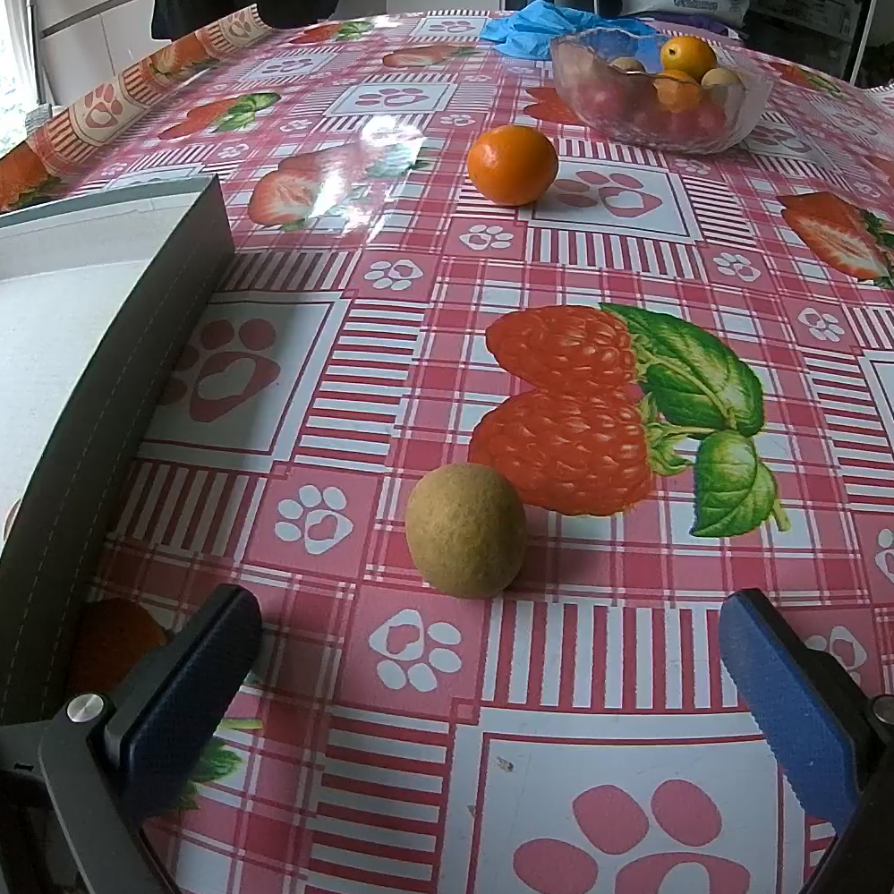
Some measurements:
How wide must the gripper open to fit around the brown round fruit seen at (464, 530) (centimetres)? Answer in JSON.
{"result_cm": 2.4}
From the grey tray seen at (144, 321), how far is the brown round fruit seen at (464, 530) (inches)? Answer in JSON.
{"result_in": 4.4}
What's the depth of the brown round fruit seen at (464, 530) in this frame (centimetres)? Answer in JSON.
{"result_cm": 10.1}
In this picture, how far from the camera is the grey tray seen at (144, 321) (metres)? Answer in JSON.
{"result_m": 0.134}
